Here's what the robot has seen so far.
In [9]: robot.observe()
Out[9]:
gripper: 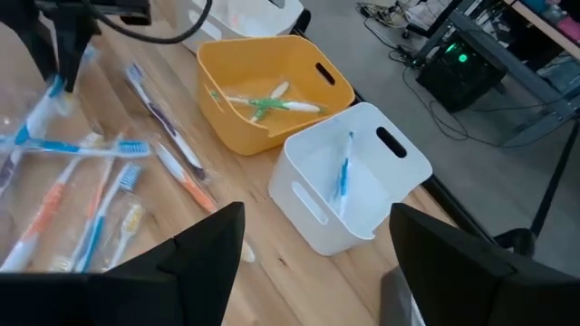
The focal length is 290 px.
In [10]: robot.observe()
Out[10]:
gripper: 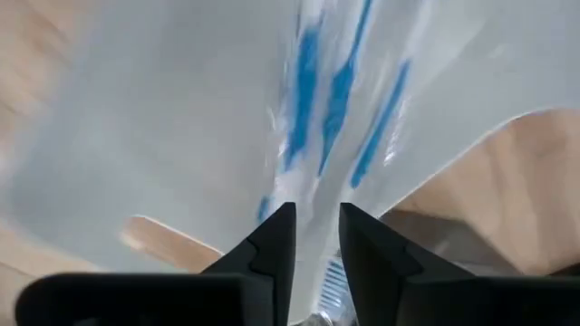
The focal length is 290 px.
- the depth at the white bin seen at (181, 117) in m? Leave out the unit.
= 0.17
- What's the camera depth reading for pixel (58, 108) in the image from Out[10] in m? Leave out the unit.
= 0.16
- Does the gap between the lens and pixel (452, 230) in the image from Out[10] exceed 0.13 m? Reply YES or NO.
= YES
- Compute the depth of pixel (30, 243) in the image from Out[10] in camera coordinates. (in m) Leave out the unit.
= 0.21
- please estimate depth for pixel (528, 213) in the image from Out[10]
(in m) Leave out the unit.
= 0.24
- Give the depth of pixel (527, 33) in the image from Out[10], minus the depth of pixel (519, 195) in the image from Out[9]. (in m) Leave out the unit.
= -2.20
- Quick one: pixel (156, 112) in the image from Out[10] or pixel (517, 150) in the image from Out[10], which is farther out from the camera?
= pixel (517, 150) in the image from Out[10]
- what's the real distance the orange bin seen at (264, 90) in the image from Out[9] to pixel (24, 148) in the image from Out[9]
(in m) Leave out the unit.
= 0.30
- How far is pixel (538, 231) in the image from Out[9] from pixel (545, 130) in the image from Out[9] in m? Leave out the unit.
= 0.98
